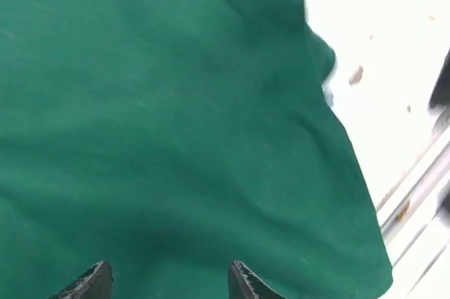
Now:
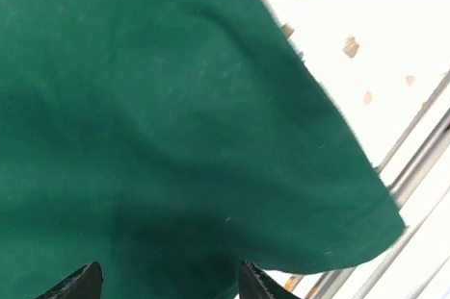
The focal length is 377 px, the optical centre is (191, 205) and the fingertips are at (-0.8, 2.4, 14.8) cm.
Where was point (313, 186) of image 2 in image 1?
[344, 245]
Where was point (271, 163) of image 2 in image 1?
[321, 225]
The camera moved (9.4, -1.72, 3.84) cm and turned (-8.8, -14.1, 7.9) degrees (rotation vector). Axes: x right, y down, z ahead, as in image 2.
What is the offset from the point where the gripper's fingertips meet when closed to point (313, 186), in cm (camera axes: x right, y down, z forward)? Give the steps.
In image 1: (344, 245)
Lens distortion: small
Without the rotation = (344, 245) rotated by (8.8, 14.1, -7.9) degrees = (467, 157)
Parallax in x = 467 - 313 = 154 px
Pixels from centre = 467 - 191 = 276 px
Depth = (focal length * move right - pixels from centre * move ahead) / parallax = (377 * 9.4 - 276 * 3.84) / 154 = (3543.8 - 1059.84) / 154 = 2483.96 / 154 = 16.1 cm
Right of the camera = (x - centre x) * depth / focal length = (313 - 191) * 16.1 / 377 = 5.2 cm
Down from the camera = (y - centre y) * depth / focal length = (186 - 205) * 16.1 / 377 = -0.8 cm
From the fingertips = (right, down, depth) - fingertips = (5.2, -0.8, 16.1) - (-0.8, 2.4, 14.8) = (6.0, -3.2, 1.3) cm
Would closing now pinch that exact spot? no
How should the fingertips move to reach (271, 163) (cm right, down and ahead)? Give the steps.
In image 1: (321, 225)
Lens distortion: small
Without the rotation = (321, 225) rotated by (8.8, 14.1, -7.9) degrees = (436, 138)
Parallax in x = 436 - 271 = 165 px
Pixels from centre = 436 - 191 = 245 px
Depth = (focal length * move right - pixels from centre * move ahead) / parallax = (377 * 9.4 - 245 * 3.84) / 165 = (3543.8 - 940.8) / 165 = 2603 / 165 = 15.8 cm
Right of the camera = (x - centre x) * depth / focal length = (271 - 191) * 15.8 / 377 = 3.4 cm
Down from the camera = (y - centre y) * depth / focal length = (163 - 205) * 15.8 / 377 = -1.8 cm
From the fingertips = (right, down, depth) - fingertips = (3.4, -1.8, 15.8) - (-0.8, 2.4, 14.8) = (4.2, -4.2, 1.0) cm
Would closing now pinch that exact spot? no
